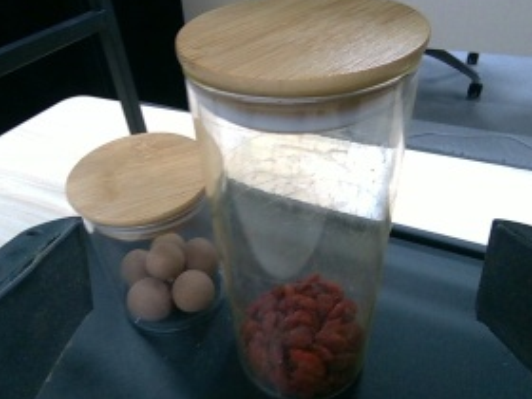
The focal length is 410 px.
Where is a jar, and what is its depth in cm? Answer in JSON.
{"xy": [135, 181], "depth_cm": 18.4}
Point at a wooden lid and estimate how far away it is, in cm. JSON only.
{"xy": [297, 44], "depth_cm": 10.3}
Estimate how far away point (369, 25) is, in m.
0.11
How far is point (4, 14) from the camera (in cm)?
98.0
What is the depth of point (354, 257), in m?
0.13
